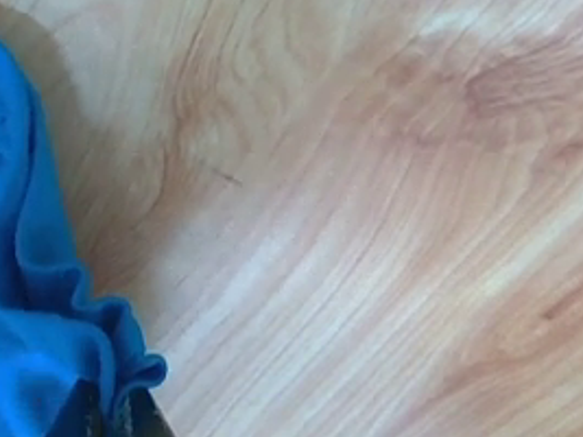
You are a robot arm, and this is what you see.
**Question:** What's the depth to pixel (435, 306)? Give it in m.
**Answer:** It's 0.172 m away.

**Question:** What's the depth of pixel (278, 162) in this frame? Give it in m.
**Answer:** Looks like 0.154 m.

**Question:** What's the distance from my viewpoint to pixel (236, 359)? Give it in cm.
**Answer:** 17.8 cm from the camera.

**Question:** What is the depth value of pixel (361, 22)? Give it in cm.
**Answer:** 14.2 cm.

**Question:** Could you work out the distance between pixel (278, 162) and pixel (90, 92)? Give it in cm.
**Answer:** That's roughly 3.5 cm.

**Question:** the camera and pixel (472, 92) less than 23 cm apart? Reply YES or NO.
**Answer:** YES.

